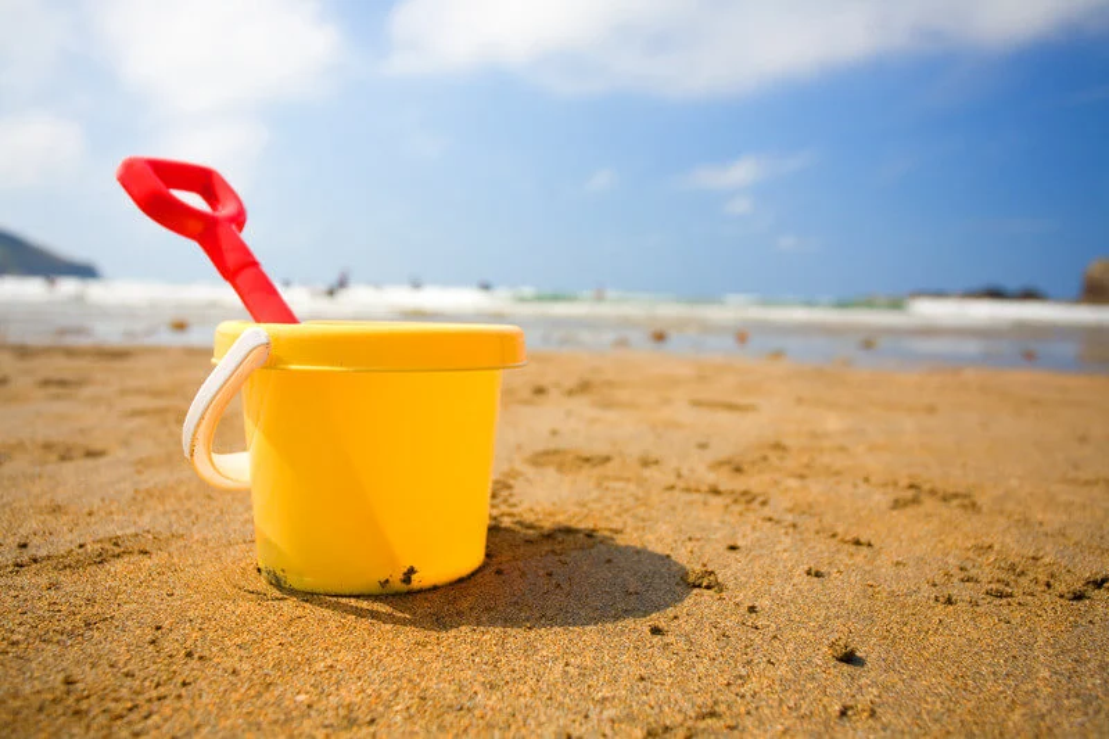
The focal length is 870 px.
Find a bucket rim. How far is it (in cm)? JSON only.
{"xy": [381, 345], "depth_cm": 46.0}
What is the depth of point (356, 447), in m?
0.48
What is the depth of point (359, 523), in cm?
49.0
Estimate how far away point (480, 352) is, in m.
0.49
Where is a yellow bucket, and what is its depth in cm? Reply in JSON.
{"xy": [358, 447], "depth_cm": 48.0}
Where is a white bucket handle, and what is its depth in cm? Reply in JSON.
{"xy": [215, 408], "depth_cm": 47.0}
